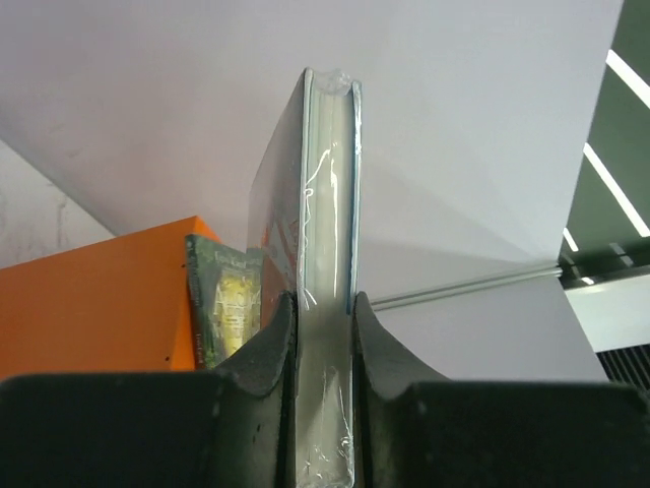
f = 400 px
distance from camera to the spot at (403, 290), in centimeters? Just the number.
110
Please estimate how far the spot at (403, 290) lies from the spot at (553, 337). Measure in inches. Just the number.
15
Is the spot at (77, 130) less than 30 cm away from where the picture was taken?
no
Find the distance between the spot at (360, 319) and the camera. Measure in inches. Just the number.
4
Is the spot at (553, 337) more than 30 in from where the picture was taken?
yes
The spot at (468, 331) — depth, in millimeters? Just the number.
1009
